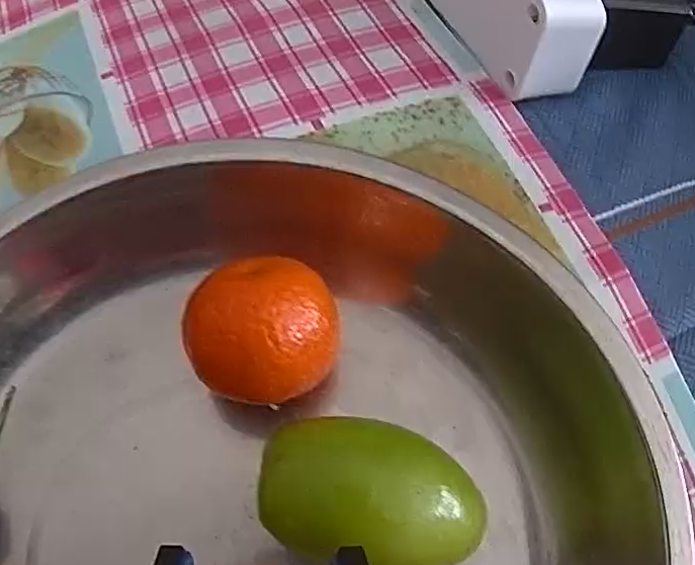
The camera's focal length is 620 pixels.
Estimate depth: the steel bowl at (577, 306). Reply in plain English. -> The camera sees the steel bowl at (577, 306) at a depth of 15 centimeters.
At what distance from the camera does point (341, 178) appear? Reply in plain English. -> From where the picture was taken, point (341, 178) is about 17 centimeters away.
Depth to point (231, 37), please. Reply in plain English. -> Measured from the camera, point (231, 37) is 24 centimeters away.
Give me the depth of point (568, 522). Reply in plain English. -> The image puts point (568, 522) at a depth of 15 centimeters.
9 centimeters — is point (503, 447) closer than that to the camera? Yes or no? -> No
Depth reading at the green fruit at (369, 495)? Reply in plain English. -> Relative to the camera, the green fruit at (369, 495) sits at a depth of 13 centimeters.
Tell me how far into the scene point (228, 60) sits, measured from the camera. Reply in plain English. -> The distance between the lens and point (228, 60) is 24 centimeters.
